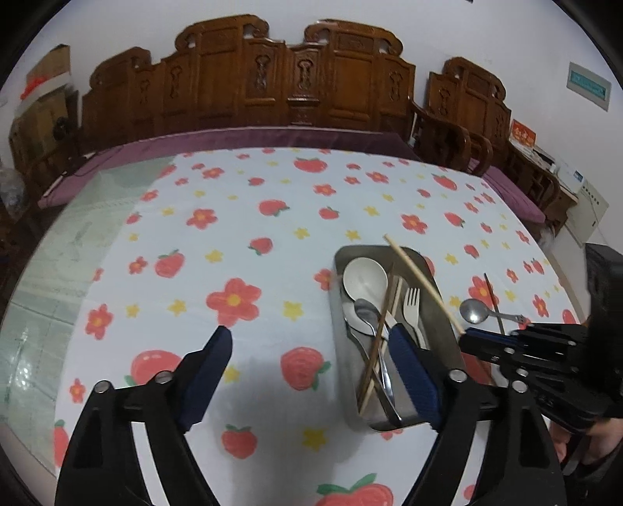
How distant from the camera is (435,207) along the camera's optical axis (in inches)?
18.58

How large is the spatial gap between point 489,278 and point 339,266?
295mm

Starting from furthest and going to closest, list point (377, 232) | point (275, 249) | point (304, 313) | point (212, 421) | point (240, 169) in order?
1. point (240, 169)
2. point (377, 232)
3. point (275, 249)
4. point (304, 313)
5. point (212, 421)

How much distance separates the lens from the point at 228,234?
0.360m

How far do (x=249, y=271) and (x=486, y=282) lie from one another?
0.394m

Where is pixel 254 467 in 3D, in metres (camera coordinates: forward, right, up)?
(0.162, -0.054, -0.192)

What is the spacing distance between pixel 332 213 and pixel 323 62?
3.456 ft

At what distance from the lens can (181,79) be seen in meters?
0.855

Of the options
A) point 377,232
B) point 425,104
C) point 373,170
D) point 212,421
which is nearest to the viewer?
point 212,421

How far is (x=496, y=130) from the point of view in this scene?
104.0 cm

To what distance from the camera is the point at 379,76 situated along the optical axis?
93.4 cm

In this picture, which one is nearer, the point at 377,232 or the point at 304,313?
the point at 304,313

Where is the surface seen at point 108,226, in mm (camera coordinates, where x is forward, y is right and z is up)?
(356, -418, 79)

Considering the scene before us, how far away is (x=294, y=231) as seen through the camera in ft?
1.229

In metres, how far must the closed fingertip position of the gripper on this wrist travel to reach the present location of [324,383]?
0.133

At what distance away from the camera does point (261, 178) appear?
1.574ft

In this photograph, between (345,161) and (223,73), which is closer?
(345,161)

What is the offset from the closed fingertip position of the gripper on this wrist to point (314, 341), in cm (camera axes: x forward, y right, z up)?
(12.8, 0.4, -5.2)

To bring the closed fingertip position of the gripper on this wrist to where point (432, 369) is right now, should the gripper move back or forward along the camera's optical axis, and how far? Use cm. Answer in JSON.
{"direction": "back", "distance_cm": 5.1}

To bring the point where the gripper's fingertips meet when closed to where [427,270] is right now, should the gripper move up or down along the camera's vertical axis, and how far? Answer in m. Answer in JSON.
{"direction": "up", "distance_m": 0.027}

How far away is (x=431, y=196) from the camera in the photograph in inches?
19.86

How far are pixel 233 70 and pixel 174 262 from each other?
1159mm

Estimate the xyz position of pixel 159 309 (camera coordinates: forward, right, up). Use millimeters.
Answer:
(261, -197, -58)

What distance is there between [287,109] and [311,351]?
46.91 inches

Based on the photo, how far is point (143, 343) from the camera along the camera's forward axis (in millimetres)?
228

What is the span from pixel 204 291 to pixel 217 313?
4.0 centimetres

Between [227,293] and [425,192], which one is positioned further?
[425,192]
